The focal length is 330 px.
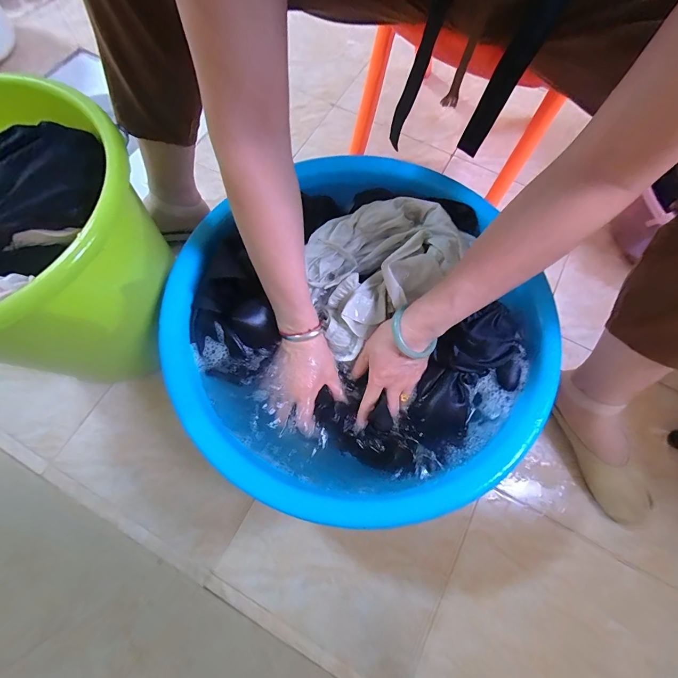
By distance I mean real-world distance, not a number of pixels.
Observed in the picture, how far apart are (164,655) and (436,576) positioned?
0.348 metres

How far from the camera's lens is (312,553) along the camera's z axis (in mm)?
493

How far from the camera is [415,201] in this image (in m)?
0.449

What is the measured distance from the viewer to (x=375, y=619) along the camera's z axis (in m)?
0.463

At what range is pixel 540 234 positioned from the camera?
0.296 metres

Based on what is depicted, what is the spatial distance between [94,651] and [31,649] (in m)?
0.048

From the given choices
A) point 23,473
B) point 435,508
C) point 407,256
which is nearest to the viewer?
point 435,508

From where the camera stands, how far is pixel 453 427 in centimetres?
40.5

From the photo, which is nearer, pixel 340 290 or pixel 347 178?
pixel 340 290

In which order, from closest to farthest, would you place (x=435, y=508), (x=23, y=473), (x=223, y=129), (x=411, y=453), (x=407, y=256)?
1. (x=223, y=129)
2. (x=435, y=508)
3. (x=411, y=453)
4. (x=407, y=256)
5. (x=23, y=473)

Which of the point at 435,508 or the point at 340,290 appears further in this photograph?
the point at 340,290

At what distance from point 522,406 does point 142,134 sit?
23.71 inches

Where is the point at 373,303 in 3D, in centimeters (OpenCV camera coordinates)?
(4.7, -4.7, 44.6)

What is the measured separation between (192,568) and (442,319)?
1.571 ft

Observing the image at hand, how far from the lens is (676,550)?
48.9cm

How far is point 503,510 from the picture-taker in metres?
0.511

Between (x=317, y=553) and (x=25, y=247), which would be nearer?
(x=25, y=247)

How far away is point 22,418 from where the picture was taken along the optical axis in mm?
543

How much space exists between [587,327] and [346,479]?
1.786 ft

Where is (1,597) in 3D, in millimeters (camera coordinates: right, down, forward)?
(-296, 227, 293)

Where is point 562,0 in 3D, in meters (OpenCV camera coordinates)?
(0.219, -0.332, 0.327)

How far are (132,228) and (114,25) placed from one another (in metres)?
0.206

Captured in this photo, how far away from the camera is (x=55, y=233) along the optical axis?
0.362 metres
